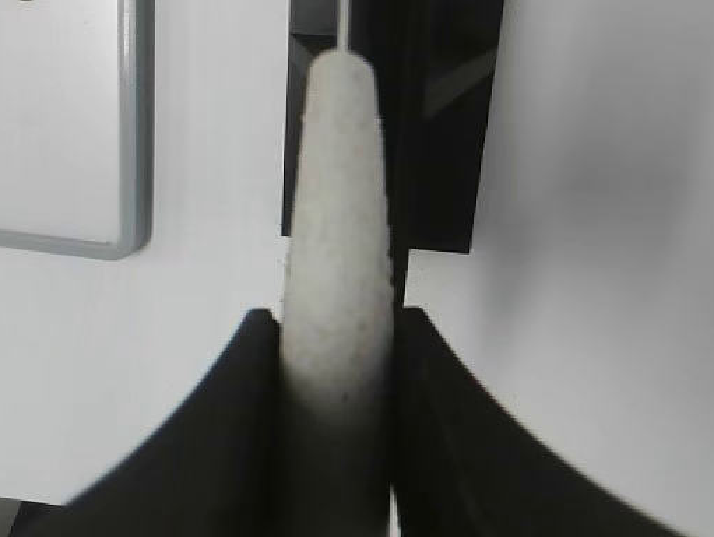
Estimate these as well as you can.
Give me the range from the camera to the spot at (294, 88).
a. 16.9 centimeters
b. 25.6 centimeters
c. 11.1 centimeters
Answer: b
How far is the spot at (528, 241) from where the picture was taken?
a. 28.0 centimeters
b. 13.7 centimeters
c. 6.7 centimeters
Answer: a
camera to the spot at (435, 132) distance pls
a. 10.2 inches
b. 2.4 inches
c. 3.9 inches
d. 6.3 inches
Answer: a
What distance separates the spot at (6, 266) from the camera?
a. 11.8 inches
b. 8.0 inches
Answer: a
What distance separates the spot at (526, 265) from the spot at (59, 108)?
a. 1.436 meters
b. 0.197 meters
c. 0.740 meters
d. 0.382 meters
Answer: b
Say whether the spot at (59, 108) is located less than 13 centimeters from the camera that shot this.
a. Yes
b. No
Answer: b
